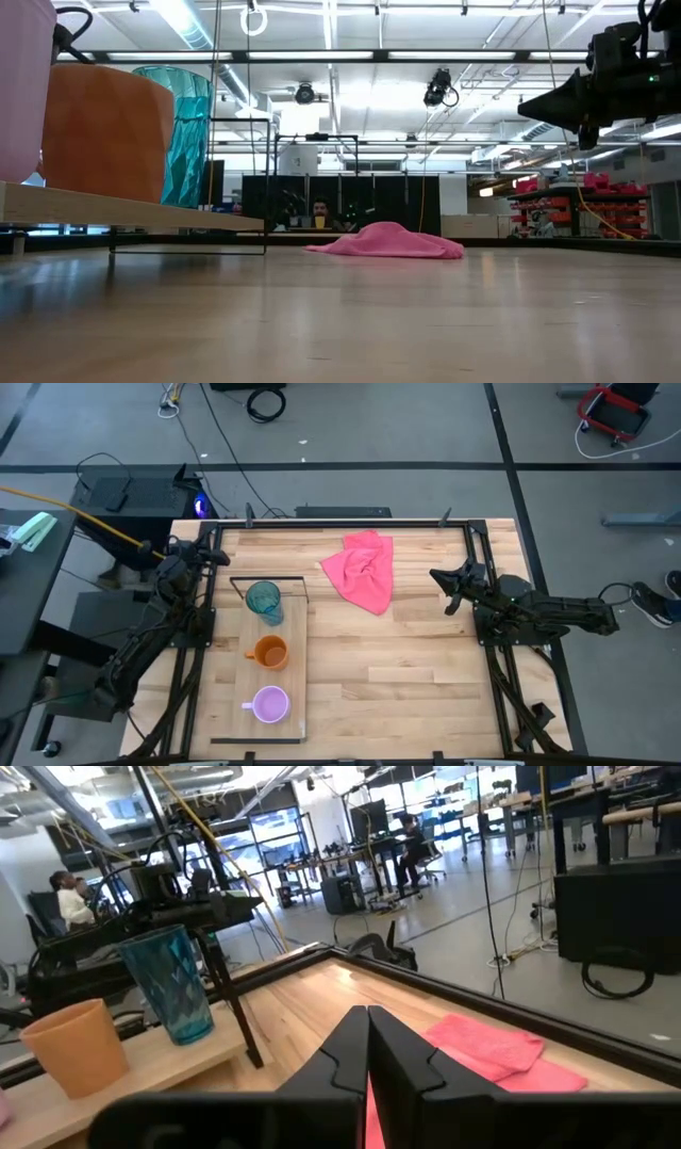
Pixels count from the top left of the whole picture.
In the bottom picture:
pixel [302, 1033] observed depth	52.7 centimeters
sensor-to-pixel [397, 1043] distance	7.8 centimeters
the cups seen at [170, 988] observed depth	45.7 centimeters
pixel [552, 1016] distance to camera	39.3 centimeters
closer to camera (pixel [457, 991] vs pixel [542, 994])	Pixel [457, 991]
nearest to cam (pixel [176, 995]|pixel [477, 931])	Pixel [176, 995]
